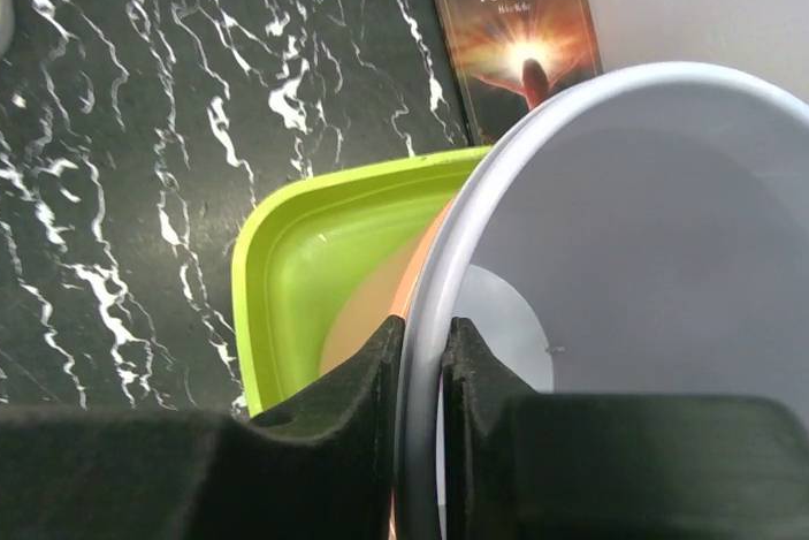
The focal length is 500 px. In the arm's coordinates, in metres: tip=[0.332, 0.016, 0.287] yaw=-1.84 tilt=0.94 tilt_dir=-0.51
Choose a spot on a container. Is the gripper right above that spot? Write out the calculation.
Container: pixel (335, 222)
Going straight down, the gripper lands at: (331, 296)
Error right in the picture ≈ 0.002 m
Error up in the picture ≈ 0.059 m
Picture right, in the arm's axes = (cos(yaw), sin(yaw)) = (cos(-1.84), sin(-1.84)) = (-0.266, -0.964)
Picture up, in the arm's axes = (-sin(yaw), cos(yaw)) = (0.964, -0.266)
Move = error right * picture right + error up * picture up = 0.002 * (-0.266, -0.964) + 0.059 * (0.964, -0.266) = (0.056, -0.018) m
Goal = tip + move = (0.332, 0.016) + (0.056, -0.018) = (0.388, -0.002) m
Length of the move = sqrt(0.056^2 + (-0.018)^2) = 0.059 m
Lined up (within 0.02 m)? 0.059 >= 0.02, so no
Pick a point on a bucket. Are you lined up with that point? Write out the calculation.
Bucket: pixel (687, 222)
Going straight down, the gripper lands at: (331, 296)
Error right in the picture ≈ 0.122 m
Error up in the picture ≈ 0.038 m
Picture right, in the arm's axes = (cos(yaw), sin(yaw)) = (cos(-1.84), sin(-1.84)) = (-0.266, -0.964)
Picture up, in the arm's axes = (-sin(yaw), cos(yaw)) = (0.964, -0.266)
Move = error right * picture right + error up * picture up = 0.122 * (-0.266, -0.964) + 0.038 * (0.964, -0.266) = (0.004, -0.128) m
Goal = tip + move = (0.332, 0.016) + (0.004, -0.128) = (0.336, -0.112) m
Length of the move = sqrt(0.004^2 + (-0.128)^2) = 0.128 m
Lined up (within 0.02 m)? 0.128 >= 0.02, so no
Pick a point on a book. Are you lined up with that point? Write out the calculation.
Book: pixel (521, 42)
Going straight down, the gripper lands at: (331, 296)
Error right in the picture ≈ 0.170 m
Error up in the picture ≈ 0.231 m
Picture right, in the arm's axes = (cos(yaw), sin(yaw)) = (cos(-1.84), sin(-1.84)) = (-0.266, -0.964)
Picture up, in the arm's axes = (-sin(yaw), cos(yaw)) = (0.964, -0.266)
Move = error right * picture right + error up * picture up = 0.170 * (-0.266, -0.964) + 0.231 * (0.964, -0.266) = (0.177, -0.225) m
Goal = tip + move = (0.332, 0.016) + (0.177, -0.225) = (0.509, -0.209) m
Length of the move = sqrt(0.177^2 + (-0.225)^2) = 0.286 m
Lined up (within 0.02 m)? 0.286 >= 0.02, so no
